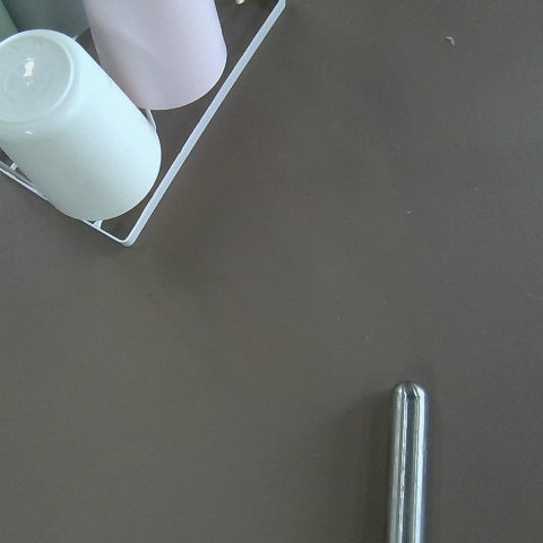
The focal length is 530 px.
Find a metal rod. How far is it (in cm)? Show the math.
Pixel: (405, 526)
Edges: (391, 462), (426, 463)
Size in pixels = √((426 - 391)² + (463 - 462)²) = 35 px
Actual size ≈ 2.2 cm
Depth = focal length × actual size / size in pixels = 530 × 2.2 / 35 = 33.3 cm
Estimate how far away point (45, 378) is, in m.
0.373
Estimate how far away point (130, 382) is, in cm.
37.0
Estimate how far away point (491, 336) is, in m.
0.362
